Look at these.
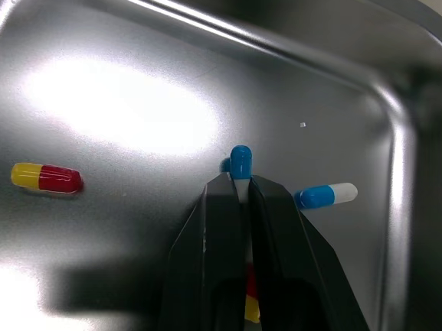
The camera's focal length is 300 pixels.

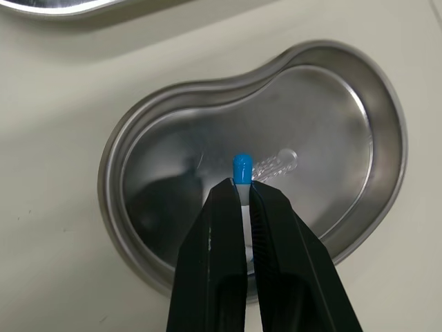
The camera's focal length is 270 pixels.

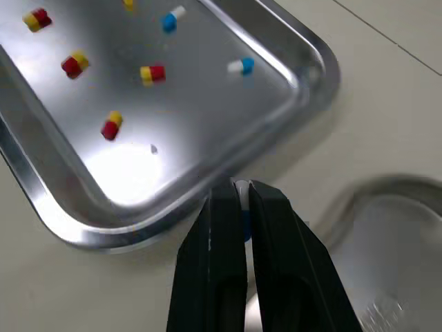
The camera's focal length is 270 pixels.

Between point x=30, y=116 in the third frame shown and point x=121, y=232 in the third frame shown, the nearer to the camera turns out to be point x=121, y=232 in the third frame shown.
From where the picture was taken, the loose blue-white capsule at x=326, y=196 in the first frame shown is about 112 mm away.
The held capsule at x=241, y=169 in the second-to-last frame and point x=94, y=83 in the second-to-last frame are 89 mm apart.
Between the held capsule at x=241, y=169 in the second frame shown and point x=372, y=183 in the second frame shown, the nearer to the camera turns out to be the held capsule at x=241, y=169 in the second frame shown.
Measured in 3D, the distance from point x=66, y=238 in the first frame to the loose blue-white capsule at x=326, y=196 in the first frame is 89 mm.
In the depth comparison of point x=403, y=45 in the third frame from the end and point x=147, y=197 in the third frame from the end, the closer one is point x=147, y=197 in the third frame from the end.
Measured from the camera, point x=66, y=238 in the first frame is 88 mm away.
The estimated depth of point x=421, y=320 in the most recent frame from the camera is 146 mm.
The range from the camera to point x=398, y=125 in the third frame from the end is 128 mm.
